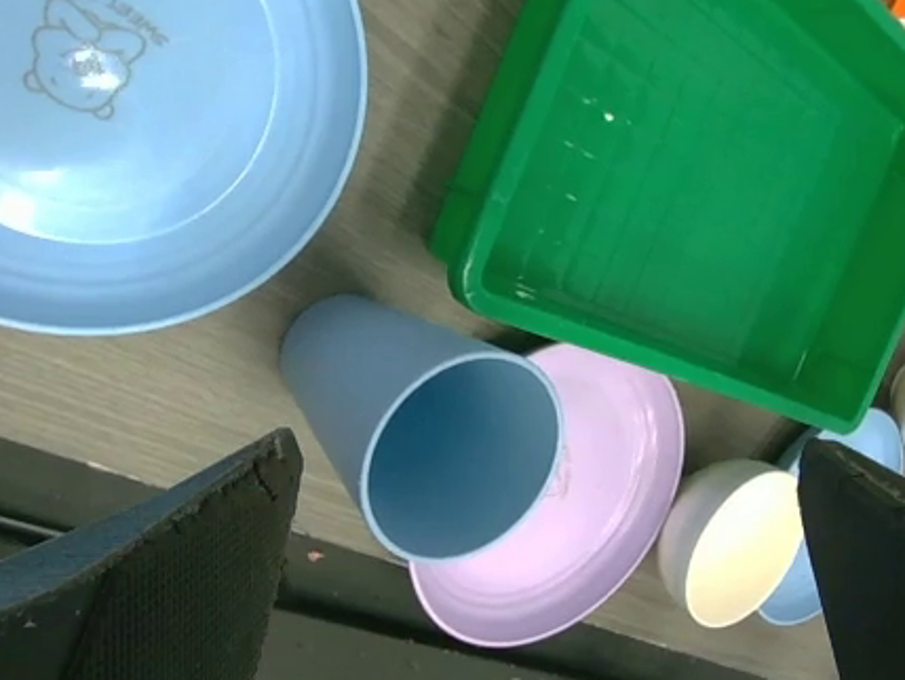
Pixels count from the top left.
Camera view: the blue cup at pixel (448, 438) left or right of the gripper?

left

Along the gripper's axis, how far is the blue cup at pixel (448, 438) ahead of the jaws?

0.126 meters

